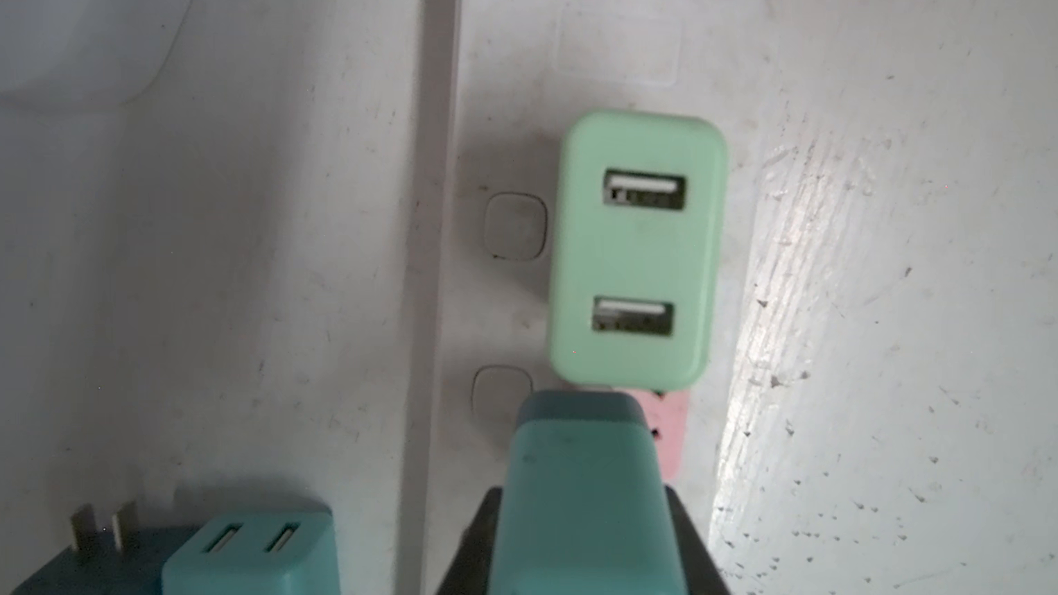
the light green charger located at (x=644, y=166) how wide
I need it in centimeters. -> The light green charger located at (x=644, y=166): about 2.5 centimeters.
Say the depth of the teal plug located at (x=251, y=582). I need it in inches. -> The teal plug located at (x=251, y=582) sits about 5.2 inches away.
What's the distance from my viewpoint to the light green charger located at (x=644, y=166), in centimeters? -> Somewhere near 7.0 centimeters.
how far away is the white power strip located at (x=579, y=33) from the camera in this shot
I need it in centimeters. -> Maybe 10.9 centimeters.
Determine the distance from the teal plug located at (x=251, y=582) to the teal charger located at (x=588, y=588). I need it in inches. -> Roughly 5.1 inches.
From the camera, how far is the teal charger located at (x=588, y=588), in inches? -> 2.3 inches.
